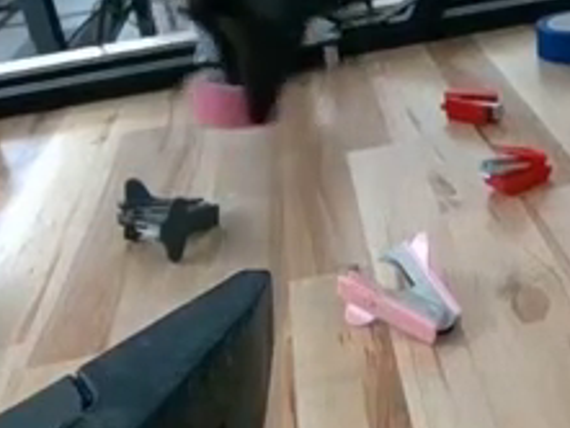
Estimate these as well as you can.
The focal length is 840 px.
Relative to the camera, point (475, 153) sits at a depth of 53.1 centimeters.
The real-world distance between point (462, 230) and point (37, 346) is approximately 22.6 centimeters.
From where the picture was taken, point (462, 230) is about 45.0 centimeters away.
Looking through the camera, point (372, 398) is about 34.9 centimeters away.
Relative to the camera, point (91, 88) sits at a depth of 76.9 centimeters.
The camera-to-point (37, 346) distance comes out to 43.7 centimeters.
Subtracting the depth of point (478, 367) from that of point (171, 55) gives 44.4 centimeters.
